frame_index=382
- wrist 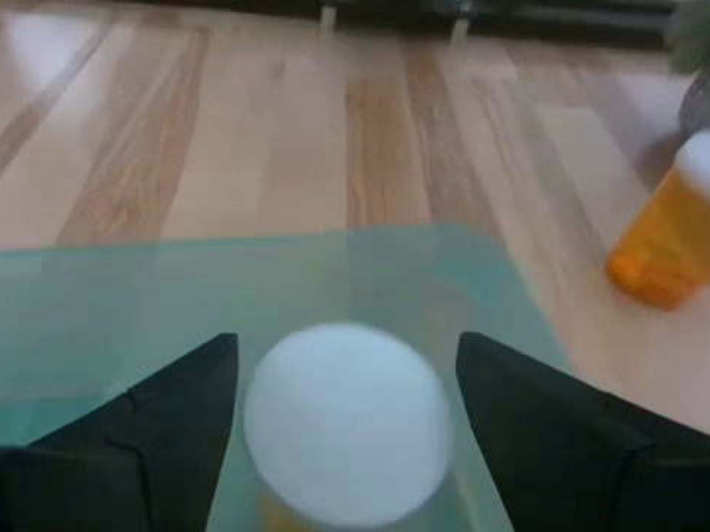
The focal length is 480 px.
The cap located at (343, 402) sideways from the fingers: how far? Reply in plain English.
Roughly 0.3 centimeters to the left for the cap located at (343, 402).

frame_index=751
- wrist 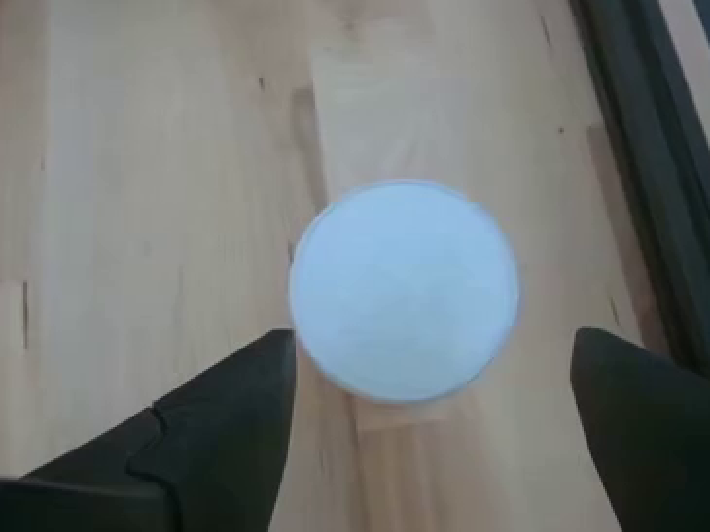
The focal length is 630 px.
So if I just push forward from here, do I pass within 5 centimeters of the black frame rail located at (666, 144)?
No.

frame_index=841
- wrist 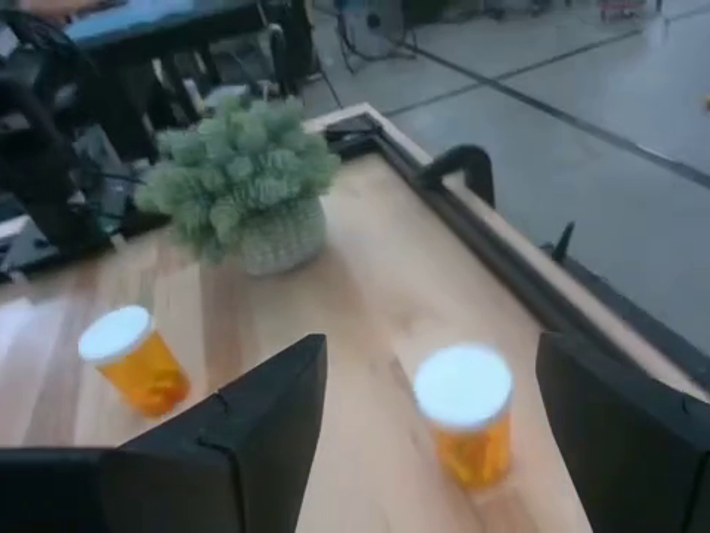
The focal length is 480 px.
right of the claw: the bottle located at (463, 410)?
Yes.

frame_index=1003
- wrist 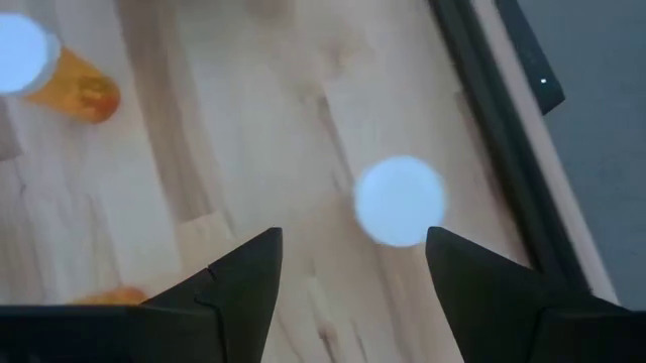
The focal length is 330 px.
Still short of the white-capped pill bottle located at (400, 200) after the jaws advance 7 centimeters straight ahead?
No.

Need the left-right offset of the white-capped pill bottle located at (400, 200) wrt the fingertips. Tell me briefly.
Maybe 2.6 centimeters to the right.

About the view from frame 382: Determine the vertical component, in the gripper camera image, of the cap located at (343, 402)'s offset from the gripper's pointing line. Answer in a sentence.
Moving 0.2 centimeters down aligns it.

